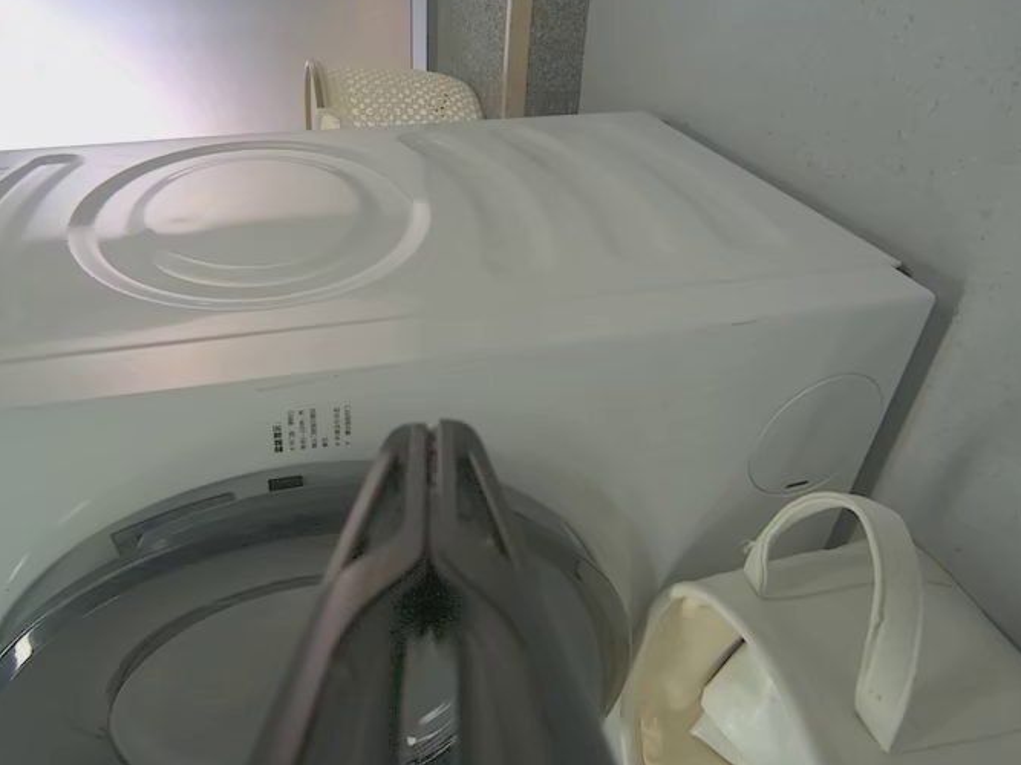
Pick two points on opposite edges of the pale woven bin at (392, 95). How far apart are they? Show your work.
Physical size ≈ 21.3 cm
Edges: (305, 95), (473, 95)
Size in pixels = 473 - 305 = 168 px
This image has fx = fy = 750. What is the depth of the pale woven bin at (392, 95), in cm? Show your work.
Distance = focal length · physical size / size in pixels = 750 · 21.3 / 168 = 95.1 cm
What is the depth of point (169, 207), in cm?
57.4
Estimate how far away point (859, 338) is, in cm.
48.0
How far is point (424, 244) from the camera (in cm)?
52.9
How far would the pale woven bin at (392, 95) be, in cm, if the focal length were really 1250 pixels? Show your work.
Distance = focal length · physical size / size in pixels = 1250 · 21.3 / 168 = 158.5 cm
